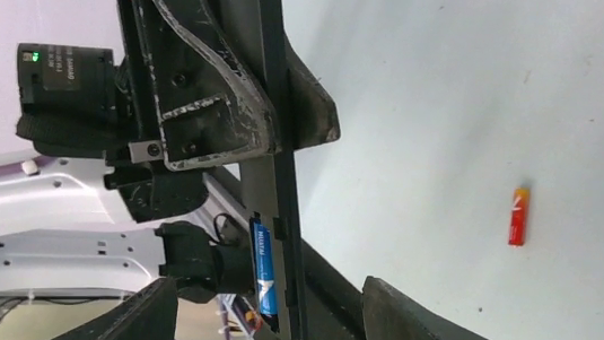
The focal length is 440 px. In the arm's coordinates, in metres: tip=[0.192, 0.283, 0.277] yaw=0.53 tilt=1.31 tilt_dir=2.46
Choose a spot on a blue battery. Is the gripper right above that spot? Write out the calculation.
Blue battery: pixel (263, 267)
Going straight down, the gripper lands at: (575, 312)
Gap right in the image: about -0.026 m
Gap up in the image: about 0.012 m
Image right, in the arm's axes = (cos(yaw), sin(yaw)) = (cos(0.53), sin(0.53)) = (0.863, 0.506)
Image up, in the arm's axes = (-sin(yaw), cos(yaw)) = (-0.506, 0.863)
Move = gap right * image right + gap up * image up = -0.026 * (0.863, 0.506) + 0.012 * (-0.506, 0.863) = (-0.029, -0.003) m
New position = tip + move = (0.192, 0.283) + (-0.029, -0.003) = (0.163, 0.280) m
Length of the move = sqrt((-0.029)^2 + (-0.003)^2) = 0.029 m
Lined up (within 0.02 m)? 0.029 >= 0.02, so no
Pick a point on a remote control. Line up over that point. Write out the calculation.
Remote control: pixel (281, 188)
Going straight down, the gripper lands at: (575, 312)
Gap right in the image: about 0.003 m
Gap up in the image: about 0.034 m
Image right, in the arm's axes = (cos(yaw), sin(yaw)) = (cos(0.53), sin(0.53)) = (0.863, 0.506)
Image up, in the arm's axes = (-sin(yaw), cos(yaw)) = (-0.506, 0.863)
Move = gap right * image right + gap up * image up = 0.003 * (0.863, 0.506) + 0.034 * (-0.506, 0.863) = (-0.015, 0.031) m
New position = tip + move = (0.192, 0.283) + (-0.015, 0.031) = (0.177, 0.314) m
Length of the move = sqrt((-0.015)^2 + 0.031^2) = 0.034 m
Lined up already (within 0.02 m)? 0.034 >= 0.02, so no
